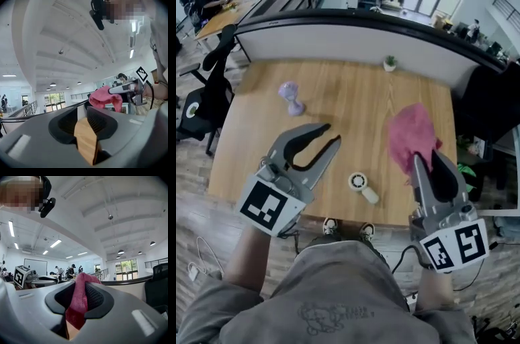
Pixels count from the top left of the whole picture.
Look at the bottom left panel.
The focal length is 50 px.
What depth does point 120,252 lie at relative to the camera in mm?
3232

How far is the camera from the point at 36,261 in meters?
1.942

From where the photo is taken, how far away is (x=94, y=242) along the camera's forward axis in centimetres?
284.9

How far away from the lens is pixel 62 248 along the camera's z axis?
4931 millimetres

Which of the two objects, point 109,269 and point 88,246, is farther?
point 109,269

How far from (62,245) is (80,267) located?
286.6cm

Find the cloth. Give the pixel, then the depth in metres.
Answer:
(79,300), 0.083 metres

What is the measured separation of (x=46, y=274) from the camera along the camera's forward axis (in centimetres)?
224.3

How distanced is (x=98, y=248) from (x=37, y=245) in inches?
215.99

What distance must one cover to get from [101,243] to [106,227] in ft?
5.829

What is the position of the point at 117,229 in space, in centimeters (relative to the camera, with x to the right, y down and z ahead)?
(234.2, -209.9, 274.7)

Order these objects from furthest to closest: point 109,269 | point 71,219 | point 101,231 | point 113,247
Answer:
point 109,269 > point 113,247 > point 101,231 > point 71,219

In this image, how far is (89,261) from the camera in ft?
18.457

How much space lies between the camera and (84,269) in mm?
5529

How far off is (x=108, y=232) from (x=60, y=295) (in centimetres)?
410.4

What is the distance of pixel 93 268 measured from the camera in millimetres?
5324

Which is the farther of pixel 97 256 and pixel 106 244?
pixel 97 256

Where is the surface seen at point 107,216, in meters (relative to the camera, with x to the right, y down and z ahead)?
(1.260, -2.264, 1.978)
